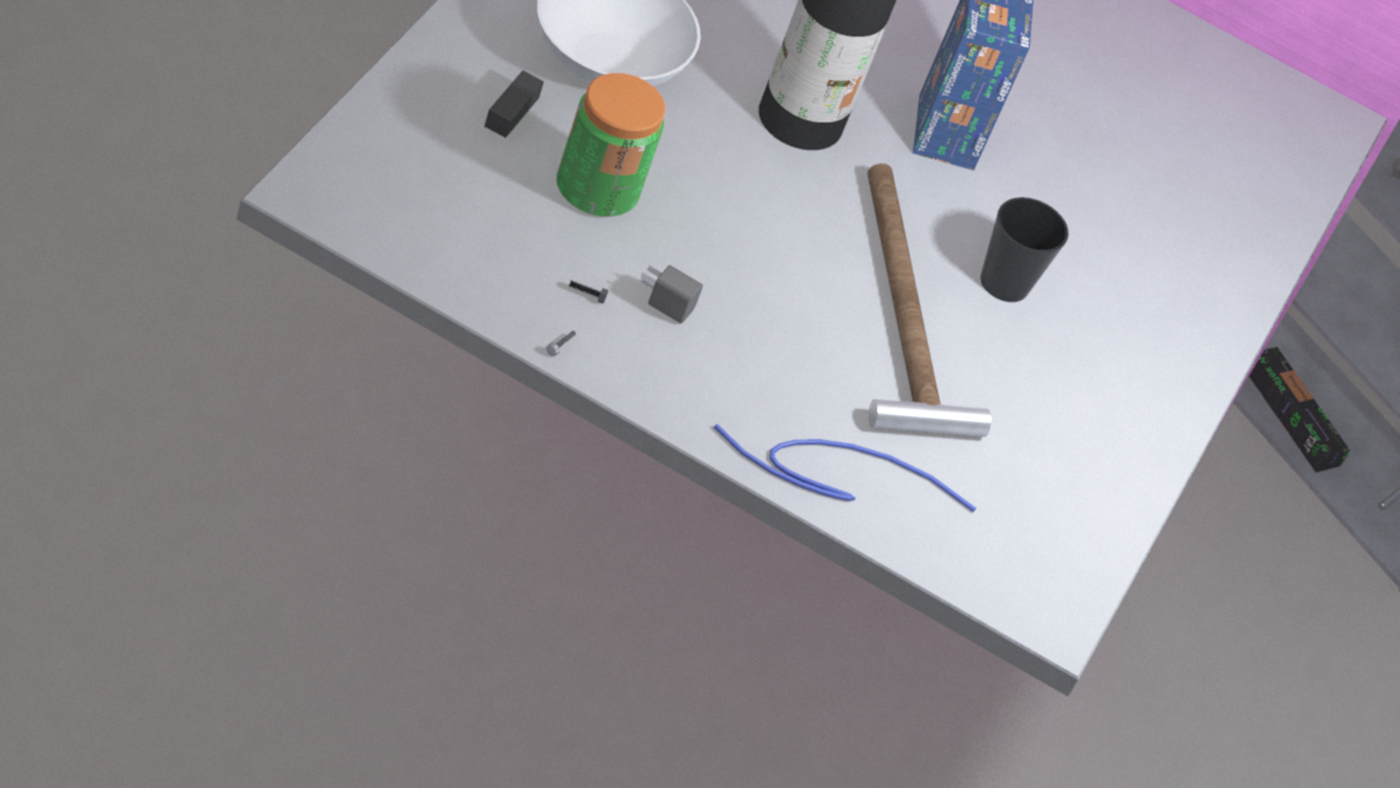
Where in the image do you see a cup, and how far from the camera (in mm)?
(1021, 247), 2972 mm

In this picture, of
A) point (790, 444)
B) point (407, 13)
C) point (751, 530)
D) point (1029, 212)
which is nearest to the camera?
point (790, 444)

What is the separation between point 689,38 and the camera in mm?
3109

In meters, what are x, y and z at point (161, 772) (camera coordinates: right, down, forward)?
(-0.599, 0.421, 3.505)

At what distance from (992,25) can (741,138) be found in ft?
0.88

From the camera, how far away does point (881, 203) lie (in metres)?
3.05

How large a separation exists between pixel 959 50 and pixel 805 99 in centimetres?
15.6

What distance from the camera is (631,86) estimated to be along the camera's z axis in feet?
9.59

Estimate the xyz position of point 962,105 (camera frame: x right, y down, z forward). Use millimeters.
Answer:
(257, -283, 3090)

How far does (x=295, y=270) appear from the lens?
404.3 cm

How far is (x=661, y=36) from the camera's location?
3136 millimetres

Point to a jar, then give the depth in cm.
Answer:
(611, 145), 289.8 cm

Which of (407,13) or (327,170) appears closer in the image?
(327,170)

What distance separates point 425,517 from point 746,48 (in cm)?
90.5

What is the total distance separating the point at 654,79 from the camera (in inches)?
119.74

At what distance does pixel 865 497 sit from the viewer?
2830mm

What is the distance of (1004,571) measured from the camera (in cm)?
281.5

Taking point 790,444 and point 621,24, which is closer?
point 790,444

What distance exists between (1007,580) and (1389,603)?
149.1cm
